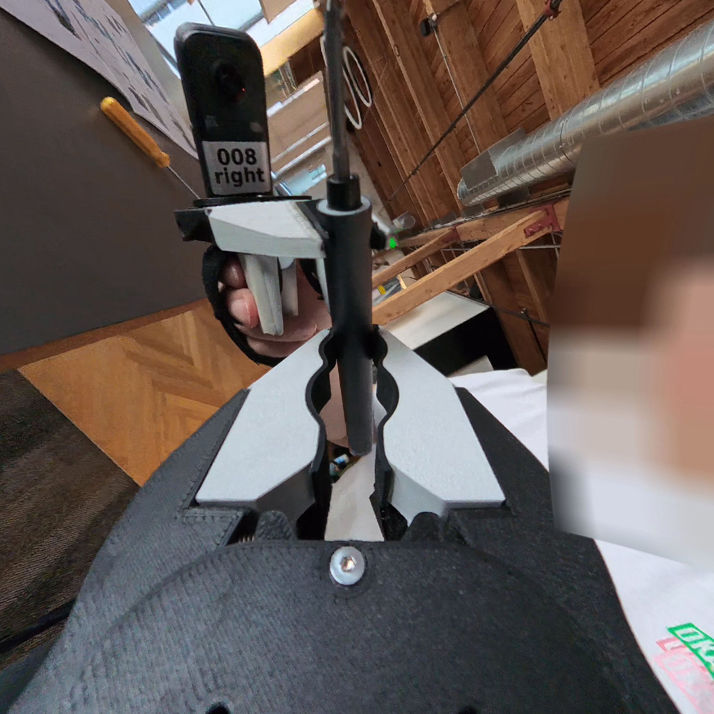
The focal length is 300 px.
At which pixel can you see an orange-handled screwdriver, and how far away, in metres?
[133,131], 0.324 metres

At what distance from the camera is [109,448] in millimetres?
1236

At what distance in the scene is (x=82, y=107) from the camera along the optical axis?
274 mm

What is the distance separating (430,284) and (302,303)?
104.30 inches

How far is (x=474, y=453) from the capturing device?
74 mm

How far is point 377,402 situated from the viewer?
0.367m

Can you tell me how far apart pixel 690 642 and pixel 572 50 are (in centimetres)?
331.8

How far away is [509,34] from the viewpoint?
267.6 centimetres

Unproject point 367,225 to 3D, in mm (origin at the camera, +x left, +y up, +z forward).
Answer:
(-3, 42, 95)

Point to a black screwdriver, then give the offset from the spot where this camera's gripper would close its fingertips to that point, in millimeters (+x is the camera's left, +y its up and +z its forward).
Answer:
(349,289), offset (2, 10, -46)

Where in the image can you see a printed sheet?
(116, 50)

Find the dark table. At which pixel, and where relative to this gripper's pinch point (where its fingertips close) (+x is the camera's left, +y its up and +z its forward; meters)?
(77, 231), offset (0.182, 0.067, 0.043)

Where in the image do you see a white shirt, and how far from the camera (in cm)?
(640,588), 20.7 cm

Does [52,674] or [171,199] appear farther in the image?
[171,199]

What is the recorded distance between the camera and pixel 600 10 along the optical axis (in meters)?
1.967

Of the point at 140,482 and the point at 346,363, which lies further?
the point at 140,482

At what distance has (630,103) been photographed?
55.70 inches

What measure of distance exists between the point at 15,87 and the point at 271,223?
0.278 metres

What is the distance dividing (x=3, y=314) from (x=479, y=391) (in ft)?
1.312

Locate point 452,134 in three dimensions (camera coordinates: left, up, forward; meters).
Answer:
(-1.382, 3.218, 4.324)

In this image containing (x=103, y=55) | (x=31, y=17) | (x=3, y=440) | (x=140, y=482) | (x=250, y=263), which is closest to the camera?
(x=250, y=263)

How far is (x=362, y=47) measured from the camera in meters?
4.934
